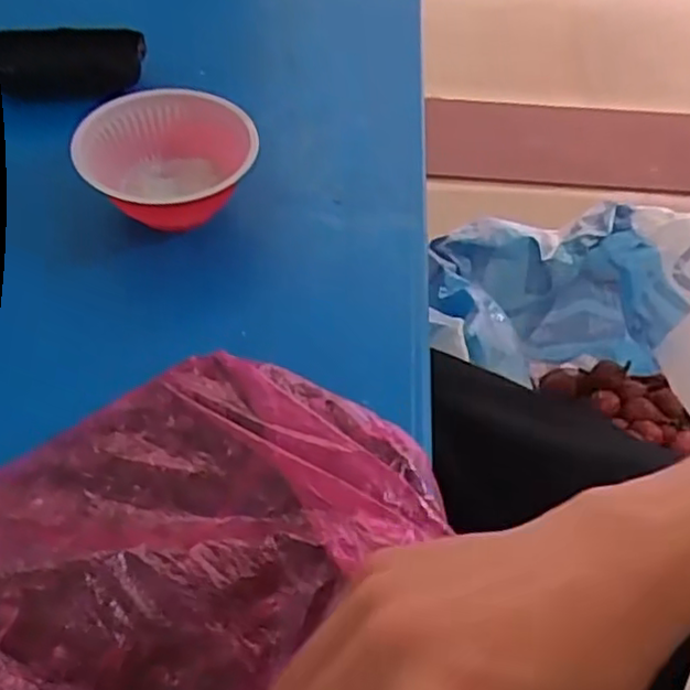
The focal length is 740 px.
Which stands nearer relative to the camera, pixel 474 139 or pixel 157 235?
pixel 157 235

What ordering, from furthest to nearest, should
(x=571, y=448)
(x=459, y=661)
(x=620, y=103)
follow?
1. (x=620, y=103)
2. (x=571, y=448)
3. (x=459, y=661)

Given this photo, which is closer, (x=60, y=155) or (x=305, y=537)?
(x=305, y=537)

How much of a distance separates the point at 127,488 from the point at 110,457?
0.59 inches

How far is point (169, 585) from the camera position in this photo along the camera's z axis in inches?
10.43

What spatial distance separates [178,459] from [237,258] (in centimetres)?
15.3

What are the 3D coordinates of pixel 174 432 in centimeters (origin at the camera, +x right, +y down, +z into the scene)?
(-7.5, 3.9, 32.4)

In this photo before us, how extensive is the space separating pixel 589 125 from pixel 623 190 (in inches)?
10.37

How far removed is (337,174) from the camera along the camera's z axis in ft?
1.555

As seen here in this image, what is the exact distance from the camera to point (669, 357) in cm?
84.2

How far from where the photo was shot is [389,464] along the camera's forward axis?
327mm

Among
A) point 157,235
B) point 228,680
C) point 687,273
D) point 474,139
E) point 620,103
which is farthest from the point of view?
point 620,103

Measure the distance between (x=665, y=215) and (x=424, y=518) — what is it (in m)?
0.615

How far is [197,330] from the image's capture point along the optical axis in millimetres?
426

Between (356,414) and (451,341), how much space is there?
14.87 inches

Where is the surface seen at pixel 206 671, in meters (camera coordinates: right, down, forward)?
(-0.050, 0.118, 0.267)

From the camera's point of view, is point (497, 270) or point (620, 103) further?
point (620, 103)

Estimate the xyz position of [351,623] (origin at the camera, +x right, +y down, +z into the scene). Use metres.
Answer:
(0.002, 0.081, 0.215)

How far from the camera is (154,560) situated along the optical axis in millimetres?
268

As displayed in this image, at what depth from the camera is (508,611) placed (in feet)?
0.677

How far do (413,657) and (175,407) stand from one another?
17.1 cm

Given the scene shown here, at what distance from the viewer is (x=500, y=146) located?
5.598 ft

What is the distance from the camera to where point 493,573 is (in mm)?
214
